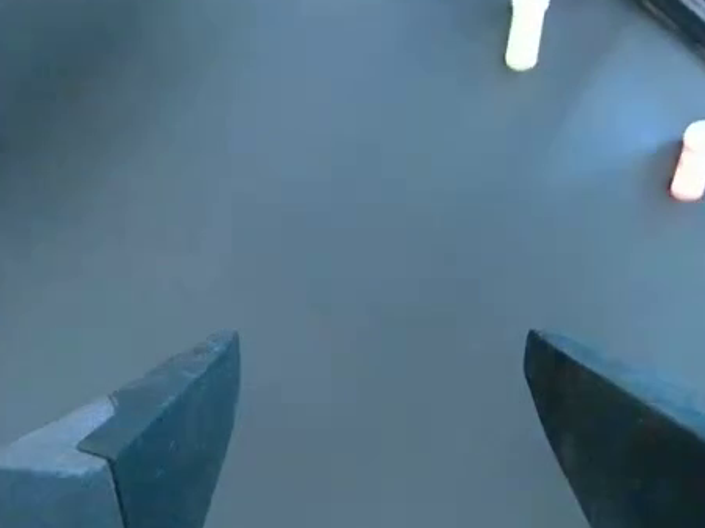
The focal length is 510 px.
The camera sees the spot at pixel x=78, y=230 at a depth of 26 centimetres.
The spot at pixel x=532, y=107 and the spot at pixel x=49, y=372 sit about 37 centimetres from each other.
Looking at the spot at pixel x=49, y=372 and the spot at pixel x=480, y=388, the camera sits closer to the spot at pixel x=49, y=372.
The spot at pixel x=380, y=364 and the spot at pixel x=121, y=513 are 25 centimetres apart.
